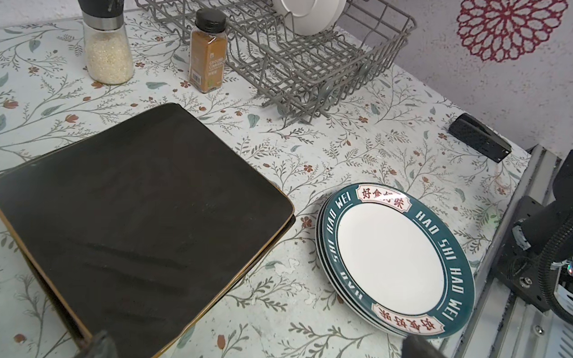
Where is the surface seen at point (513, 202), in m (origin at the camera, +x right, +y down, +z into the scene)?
(0.374, 0.037, 0.534)

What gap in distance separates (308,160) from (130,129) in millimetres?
243

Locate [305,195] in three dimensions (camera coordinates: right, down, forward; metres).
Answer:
(0.022, 0.021, 0.411)

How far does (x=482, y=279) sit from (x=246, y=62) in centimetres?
49.4

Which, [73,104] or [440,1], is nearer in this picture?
[73,104]

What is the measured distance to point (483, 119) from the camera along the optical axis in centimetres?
73.4

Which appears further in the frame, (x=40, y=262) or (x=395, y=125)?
(x=395, y=125)

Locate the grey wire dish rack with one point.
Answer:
(276, 53)

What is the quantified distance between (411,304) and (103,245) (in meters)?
0.311

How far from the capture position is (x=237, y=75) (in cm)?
53.6

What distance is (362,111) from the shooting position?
578 mm

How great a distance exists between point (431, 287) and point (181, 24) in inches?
23.31

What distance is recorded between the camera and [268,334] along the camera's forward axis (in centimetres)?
28.7

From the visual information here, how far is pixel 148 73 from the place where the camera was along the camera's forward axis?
1.543ft

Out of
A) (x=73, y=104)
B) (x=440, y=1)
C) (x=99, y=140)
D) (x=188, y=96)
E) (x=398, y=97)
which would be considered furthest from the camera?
(x=440, y=1)

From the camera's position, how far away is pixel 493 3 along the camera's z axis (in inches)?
25.27

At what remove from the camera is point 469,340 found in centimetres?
34.9

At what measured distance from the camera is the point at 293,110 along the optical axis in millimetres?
518
